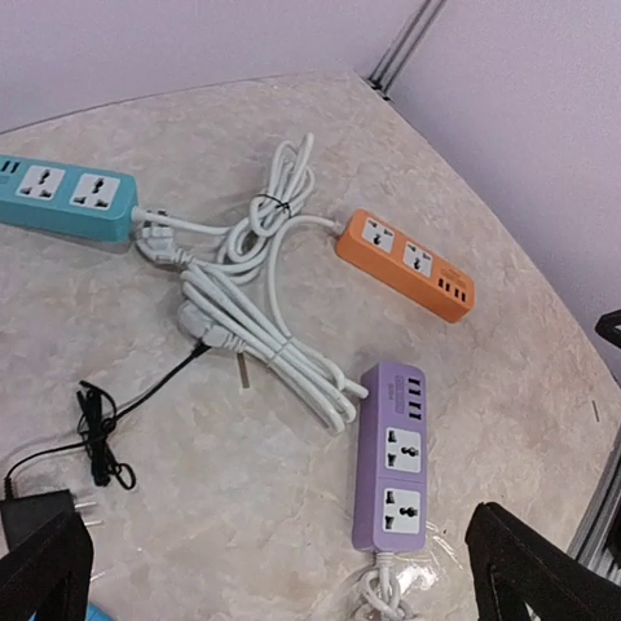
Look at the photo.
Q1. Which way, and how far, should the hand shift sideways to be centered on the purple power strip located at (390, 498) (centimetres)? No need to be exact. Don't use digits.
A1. right nine centimetres

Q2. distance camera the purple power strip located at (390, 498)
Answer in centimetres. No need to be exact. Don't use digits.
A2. thirty-two centimetres

